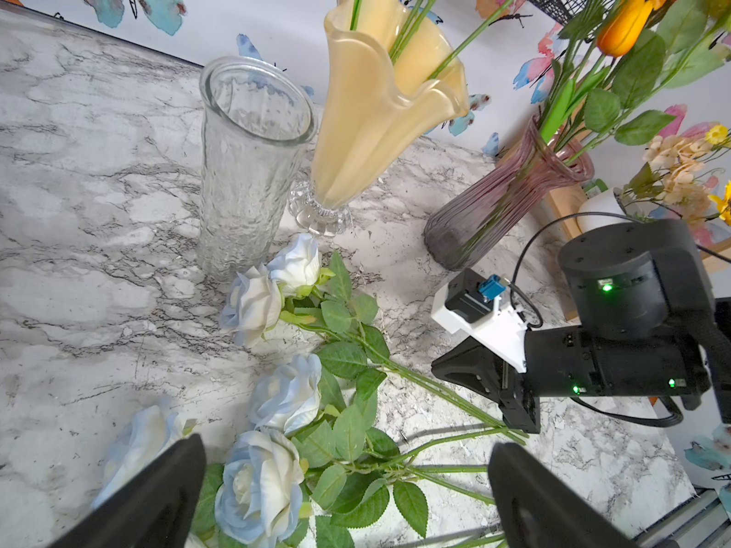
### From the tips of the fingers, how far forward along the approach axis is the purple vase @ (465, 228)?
About 0.350 metres along the axis.

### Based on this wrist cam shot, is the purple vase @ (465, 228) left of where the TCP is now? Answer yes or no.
No.

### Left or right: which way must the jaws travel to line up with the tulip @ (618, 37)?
Should be right.

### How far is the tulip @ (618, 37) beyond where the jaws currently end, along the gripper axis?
Approximately 0.319 metres.

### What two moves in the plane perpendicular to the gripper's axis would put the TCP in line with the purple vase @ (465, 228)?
It's 0.166 metres to the right and 0.045 metres down.

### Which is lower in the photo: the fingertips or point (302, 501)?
Point (302, 501) is lower in the photo.

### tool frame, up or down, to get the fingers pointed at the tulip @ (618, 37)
In gripper coordinates, the vertical direction toward the tulip @ (618, 37) is up.

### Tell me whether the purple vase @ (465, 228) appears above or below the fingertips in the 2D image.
The purple vase @ (465, 228) appears above the fingertips in the 2D image.

